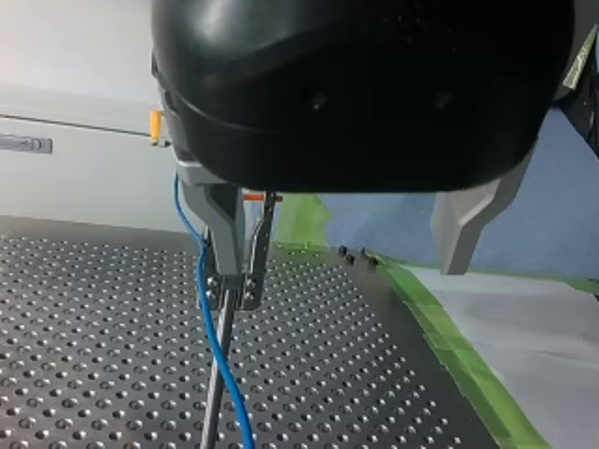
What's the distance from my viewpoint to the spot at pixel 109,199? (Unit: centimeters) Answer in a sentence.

The spot at pixel 109,199 has a depth from the camera of 109.2 cm.

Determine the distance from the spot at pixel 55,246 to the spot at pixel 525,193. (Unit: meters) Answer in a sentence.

Measured point to point, the spot at pixel 55,246 and the spot at pixel 525,193 are 0.769 m apart.

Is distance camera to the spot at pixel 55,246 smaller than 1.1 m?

Yes.

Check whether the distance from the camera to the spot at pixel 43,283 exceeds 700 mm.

No.

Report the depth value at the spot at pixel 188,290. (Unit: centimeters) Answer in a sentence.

The range from the camera to the spot at pixel 188,290 is 53.0 cm.

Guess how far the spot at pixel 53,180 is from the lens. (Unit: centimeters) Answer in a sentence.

The distance between the lens and the spot at pixel 53,180 is 106.4 cm.

